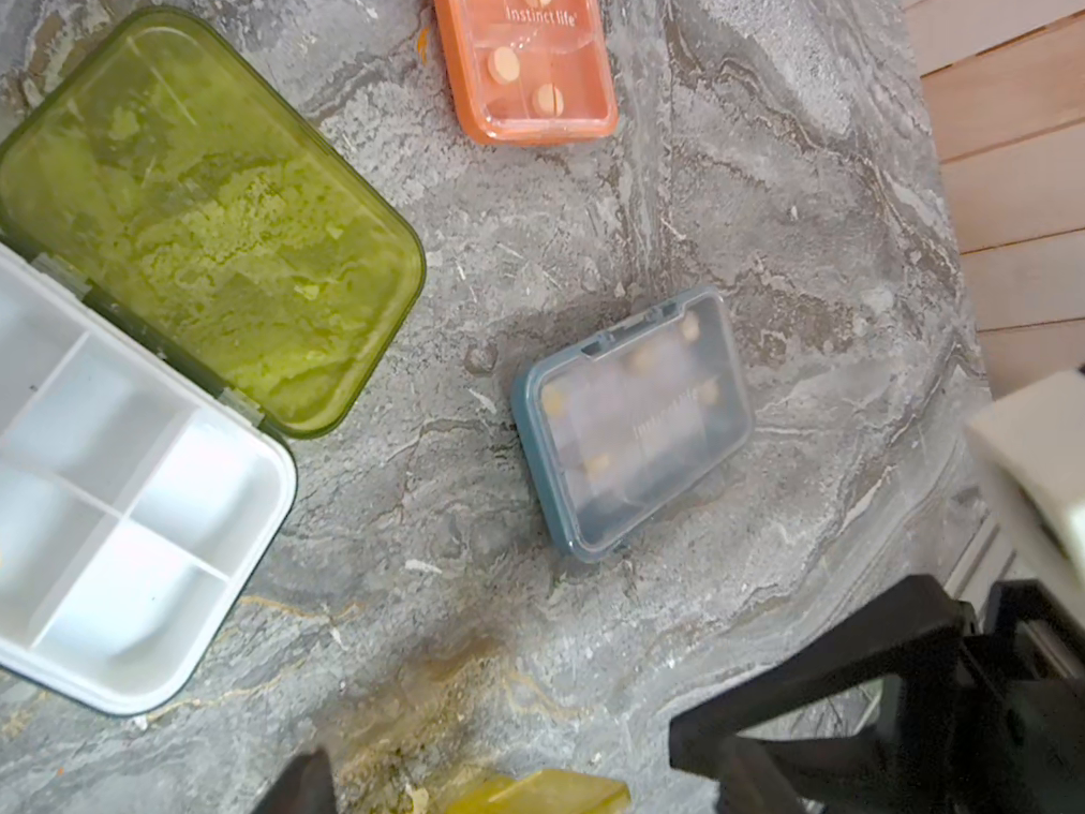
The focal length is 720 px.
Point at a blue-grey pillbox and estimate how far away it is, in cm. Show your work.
Pixel: (633, 422)
Endpoints: (597, 334), (674, 496)
Size in the image = sqrt((674 - 597)^2 + (496 - 334)^2) = 179 px
Actual size ≈ 6.3 cm
Depth = focal length * actual size / size in the image = 720 * 6.3 / 179 = 25.3 cm
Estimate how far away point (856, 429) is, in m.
0.400
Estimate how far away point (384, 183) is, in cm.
22.8
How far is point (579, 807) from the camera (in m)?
0.188
